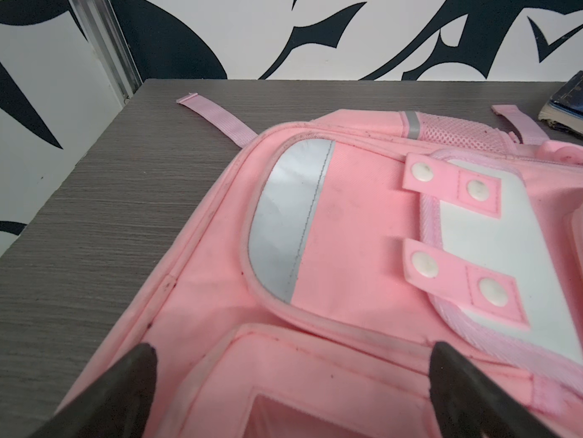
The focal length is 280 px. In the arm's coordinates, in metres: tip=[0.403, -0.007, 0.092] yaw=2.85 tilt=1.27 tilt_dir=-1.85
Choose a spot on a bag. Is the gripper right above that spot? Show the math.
Bag: pixel (380, 234)
Going straight down, the gripper lands at: (290, 417)
Offset right in the picture: about 0.054 m
Offset up in the picture: about 0.071 m
Picture right, in the arm's axes = (cos(yaw), sin(yaw)) = (cos(2.85), sin(2.85)) = (-0.958, 0.287)
Picture up, in the arm's axes = (-sin(yaw), cos(yaw)) = (-0.287, -0.958)
Move = offset right * picture right + offset up * picture up = 0.054 * (-0.958, 0.287) + 0.071 * (-0.287, -0.958) = (-0.072, -0.053) m
Target = tip + move = (0.403, -0.007) + (-0.072, -0.053) = (0.331, -0.060) m
Distance to move = sqrt((-0.072)^2 + (-0.053)^2) = 0.089 m
Lined up (within 0.02 m)? 0.089 >= 0.02, so no
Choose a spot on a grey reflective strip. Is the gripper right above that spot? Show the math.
Grey reflective strip: pixel (288, 201)
Going straight down, the gripper lands at: (290, 417)
Offset right in the picture: about 0.001 m
Offset up in the picture: about 0.096 m
Picture right, in the arm's axes = (cos(yaw), sin(yaw)) = (cos(2.85), sin(2.85)) = (-0.958, 0.287)
Picture up, in the arm's axes = (-sin(yaw), cos(yaw)) = (-0.287, -0.958)
Move = offset right * picture right + offset up * picture up = 0.001 * (-0.958, 0.287) + 0.096 * (-0.287, -0.958) = (-0.029, -0.092) m
Target = tip + move = (0.403, -0.007) + (-0.029, -0.092) = (0.374, -0.099) m
Distance to move = sqrt((-0.029)^2 + (-0.092)^2) = 0.096 m
Lined up (within 0.02 m)? 0.096 >= 0.02, so no
